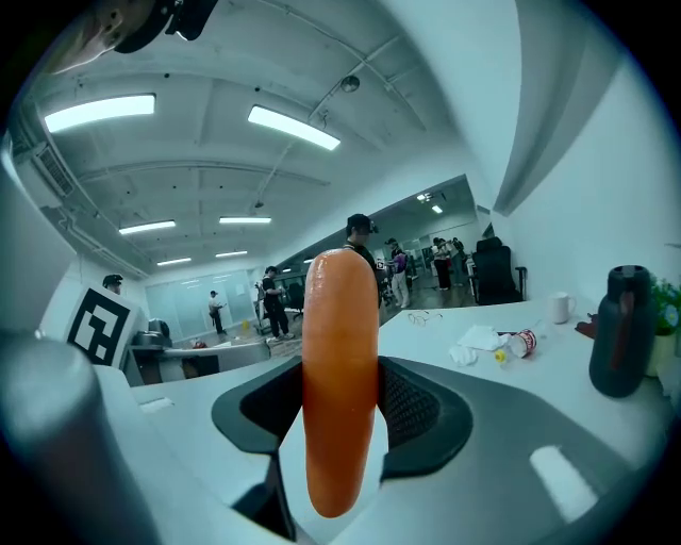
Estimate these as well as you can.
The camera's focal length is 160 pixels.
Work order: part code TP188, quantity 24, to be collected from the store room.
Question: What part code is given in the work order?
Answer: TP188

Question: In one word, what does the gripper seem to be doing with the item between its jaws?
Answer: Holding

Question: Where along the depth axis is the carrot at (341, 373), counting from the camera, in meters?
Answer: 0.08 metres

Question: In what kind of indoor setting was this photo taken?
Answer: An open office or workspace

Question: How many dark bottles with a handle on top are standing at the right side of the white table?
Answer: There is one dark bottle.

